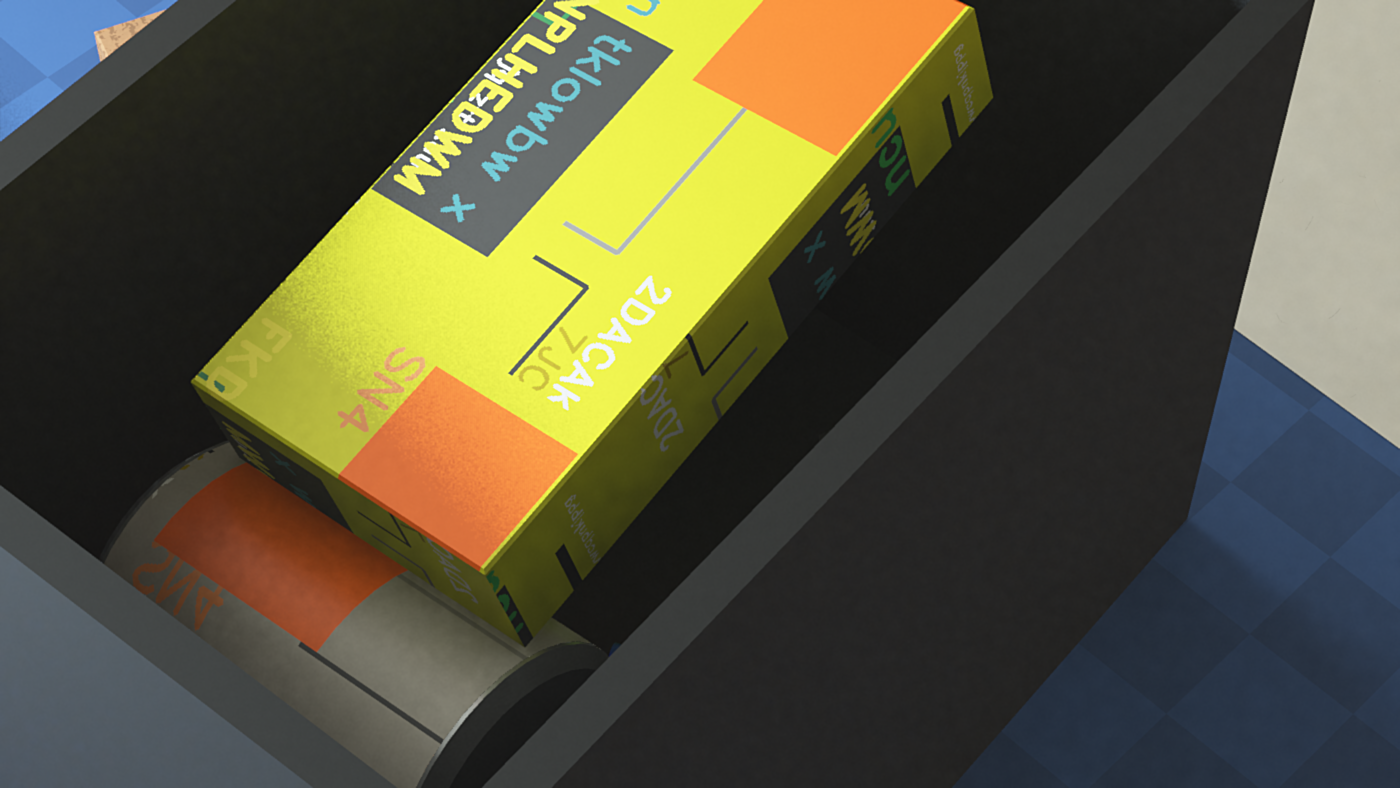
range to the box @ (x=585, y=275)	689 mm
nearer item, the spot at pixel (x=318, y=276) vs the spot at pixel (x=915, y=293)	the spot at pixel (x=318, y=276)
the spot at pixel (x=887, y=636) distance from viewpoint	724 mm
which nearer the spot at pixel (x=869, y=711) or the spot at pixel (x=1247, y=344)	the spot at pixel (x=869, y=711)
the box @ (x=585, y=275) / the spot at pixel (x=318, y=276) distance	63 mm
the spot at pixel (x=709, y=607) depth	623 mm
